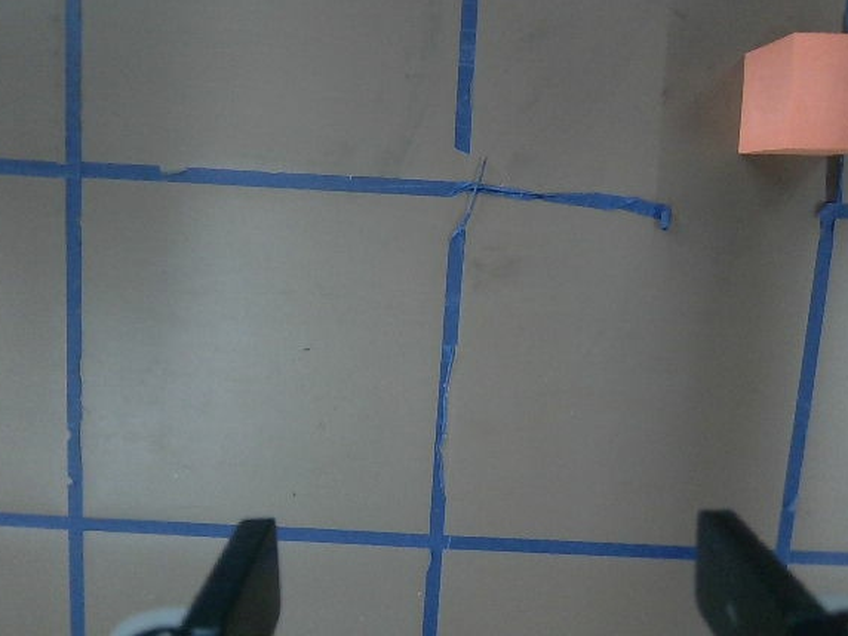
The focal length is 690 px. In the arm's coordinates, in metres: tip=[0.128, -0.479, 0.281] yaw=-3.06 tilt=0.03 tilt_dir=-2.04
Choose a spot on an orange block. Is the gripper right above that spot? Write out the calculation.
Orange block: at (819, 94)
Where the gripper would land: (446, 336)
Error right in the picture ≈ 0.203 m
Error up in the picture ≈ 0.138 m
Picture right, in the arm's axes = (cos(yaw), sin(yaw)) = (cos(-3.06), sin(-3.06)) = (-0.997, -0.082)
Picture up, in the arm's axes = (-sin(yaw), cos(yaw)) = (0.082, -0.997)
Move = error right × picture right + error up × picture up = 0.203 × (-0.997, -0.082) + 0.138 × (0.082, -0.997) = (-0.191, -0.154) m
Goal = tip + move = (0.128, -0.479) + (-0.191, -0.154) = (-0.063, -0.633) m
Length of the move = √((-0.191)² + (-0.154)²) = 0.245 m
Lined up (within 0.02 m)? 0.245 ≥ 0.02, so no
